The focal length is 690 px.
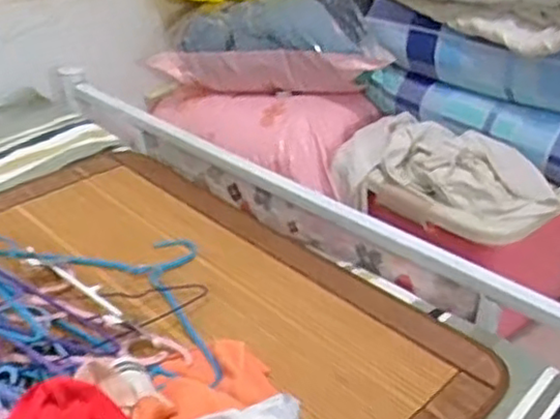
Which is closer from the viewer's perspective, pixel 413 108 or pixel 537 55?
pixel 537 55

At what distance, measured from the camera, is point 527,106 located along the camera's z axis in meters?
1.305

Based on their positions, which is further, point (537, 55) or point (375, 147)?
point (375, 147)

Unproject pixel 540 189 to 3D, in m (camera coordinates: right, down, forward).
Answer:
(0.466, -0.033, 1.234)

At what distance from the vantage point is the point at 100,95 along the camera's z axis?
4.627ft

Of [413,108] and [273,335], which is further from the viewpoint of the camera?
[413,108]

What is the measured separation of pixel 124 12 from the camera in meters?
1.615

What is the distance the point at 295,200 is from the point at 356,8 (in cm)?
56.8

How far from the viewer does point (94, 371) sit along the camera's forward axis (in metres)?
0.649

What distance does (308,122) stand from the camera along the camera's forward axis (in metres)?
1.445

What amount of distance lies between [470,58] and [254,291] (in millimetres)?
685

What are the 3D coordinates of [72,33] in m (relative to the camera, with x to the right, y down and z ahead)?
(-0.442, -0.372, 1.530)

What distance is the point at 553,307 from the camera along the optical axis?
0.795 m

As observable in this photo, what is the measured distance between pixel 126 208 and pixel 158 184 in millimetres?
87

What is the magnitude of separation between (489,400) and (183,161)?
727 mm

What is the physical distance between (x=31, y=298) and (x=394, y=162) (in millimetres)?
741

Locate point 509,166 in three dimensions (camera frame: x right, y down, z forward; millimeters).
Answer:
(414, -76, 1249)

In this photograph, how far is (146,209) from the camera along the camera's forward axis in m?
1.116

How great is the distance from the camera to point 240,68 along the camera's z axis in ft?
5.216

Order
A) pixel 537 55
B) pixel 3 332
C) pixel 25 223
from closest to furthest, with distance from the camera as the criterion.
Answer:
pixel 3 332
pixel 25 223
pixel 537 55

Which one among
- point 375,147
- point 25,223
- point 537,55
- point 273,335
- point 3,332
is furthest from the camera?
point 375,147

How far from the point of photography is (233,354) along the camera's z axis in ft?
2.489

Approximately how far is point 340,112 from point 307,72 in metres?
0.108
